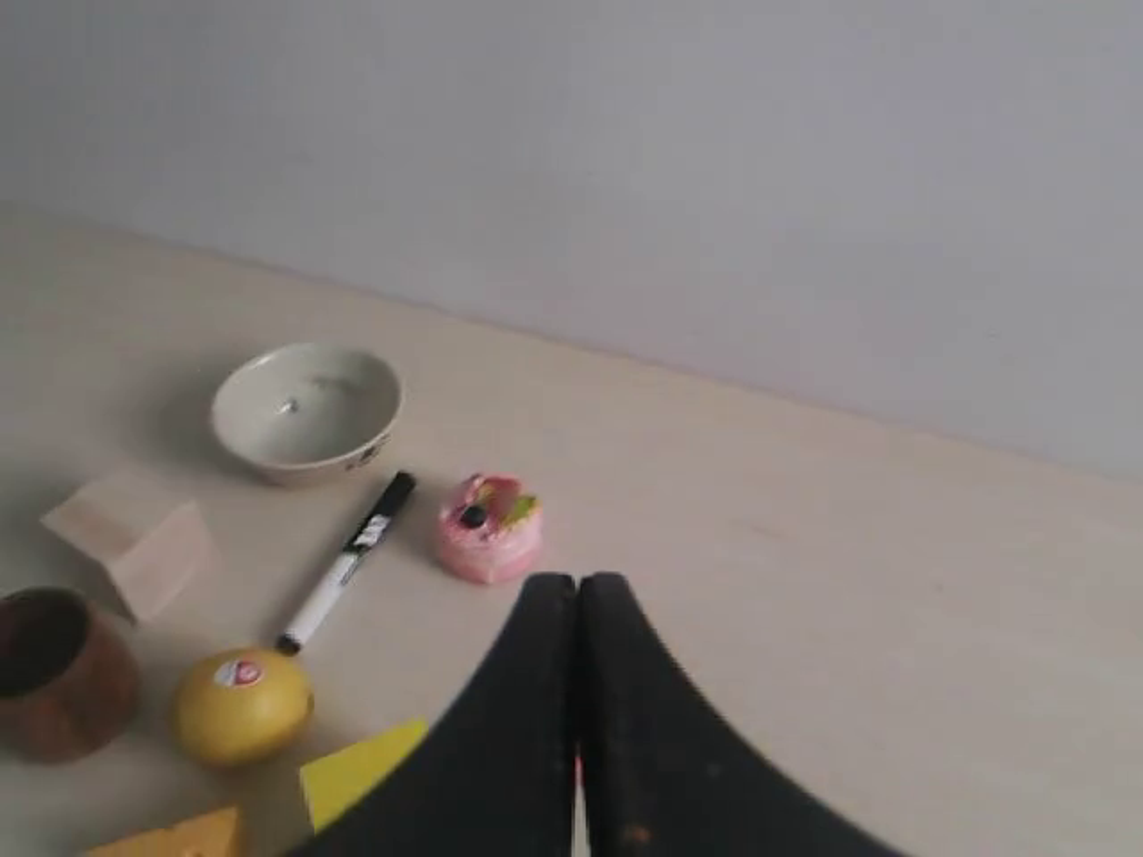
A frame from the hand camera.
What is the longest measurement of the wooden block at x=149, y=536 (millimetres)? around 82 millimeters
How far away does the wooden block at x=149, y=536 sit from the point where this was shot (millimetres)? around 511 millimeters
